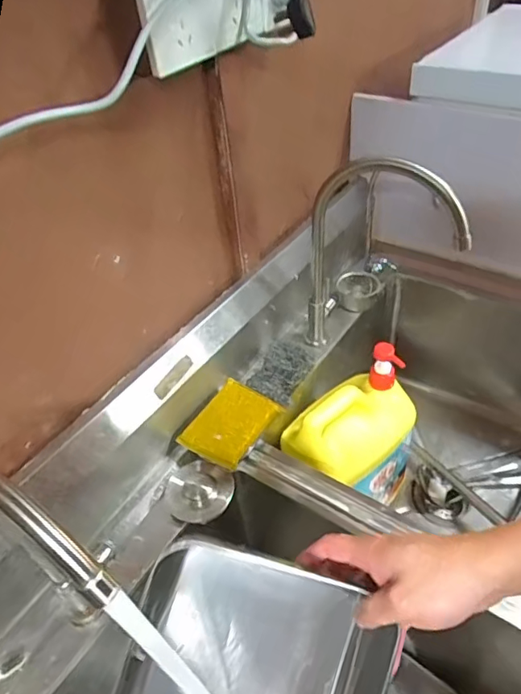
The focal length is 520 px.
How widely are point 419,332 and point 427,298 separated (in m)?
0.104

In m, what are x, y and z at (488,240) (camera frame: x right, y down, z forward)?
(0.422, -0.198, 0.942)

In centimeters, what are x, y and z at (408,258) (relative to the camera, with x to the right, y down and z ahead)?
(27.9, -16.8, 96.7)

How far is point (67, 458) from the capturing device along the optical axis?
57.6 centimetres

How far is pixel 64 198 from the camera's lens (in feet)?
1.713

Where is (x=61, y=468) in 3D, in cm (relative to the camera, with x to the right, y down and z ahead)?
(-21.2, 12.9, 57.2)

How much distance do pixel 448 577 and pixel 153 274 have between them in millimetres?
466

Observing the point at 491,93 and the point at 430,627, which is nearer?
the point at 430,627

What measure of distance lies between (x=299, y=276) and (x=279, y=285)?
0.037 m

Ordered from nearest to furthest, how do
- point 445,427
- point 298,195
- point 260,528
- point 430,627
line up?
point 430,627 < point 260,528 < point 298,195 < point 445,427

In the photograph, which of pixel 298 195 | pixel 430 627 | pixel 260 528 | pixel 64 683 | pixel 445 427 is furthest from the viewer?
pixel 445 427

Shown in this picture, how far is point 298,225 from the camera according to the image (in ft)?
2.850

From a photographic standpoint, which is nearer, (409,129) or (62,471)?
(62,471)

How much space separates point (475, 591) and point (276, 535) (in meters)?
0.381

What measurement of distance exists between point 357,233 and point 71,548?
74.8cm

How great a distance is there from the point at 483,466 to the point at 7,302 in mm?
828

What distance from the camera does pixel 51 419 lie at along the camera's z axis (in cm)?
60.6

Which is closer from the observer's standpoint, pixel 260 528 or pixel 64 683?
pixel 64 683

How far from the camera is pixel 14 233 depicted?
0.494 meters

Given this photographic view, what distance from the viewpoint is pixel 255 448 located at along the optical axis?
2.308 feet

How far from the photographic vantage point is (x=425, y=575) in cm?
37.4

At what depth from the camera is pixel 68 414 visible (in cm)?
62.0

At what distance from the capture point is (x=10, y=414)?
557 millimetres
